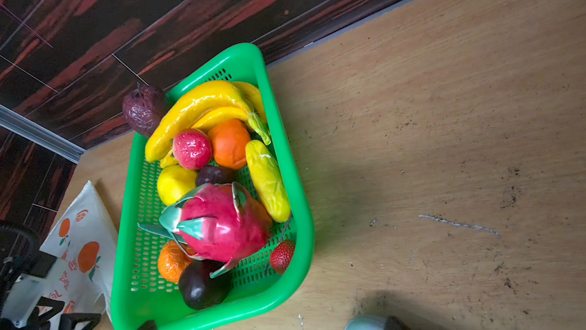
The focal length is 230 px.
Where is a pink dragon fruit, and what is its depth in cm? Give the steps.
Location: (224, 224)
Edge pixels: (190, 192), (249, 255)
Span in the image = sqrt((249 - 190)^2 + (255 - 192)^2) = 86 px
Physical span: about 10.0 cm
Depth = focal length * physical span / span in the image = 230 * 10.0 / 86 = 26.7 cm
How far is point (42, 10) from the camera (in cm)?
41.4
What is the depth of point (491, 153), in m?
0.239
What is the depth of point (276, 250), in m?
0.270
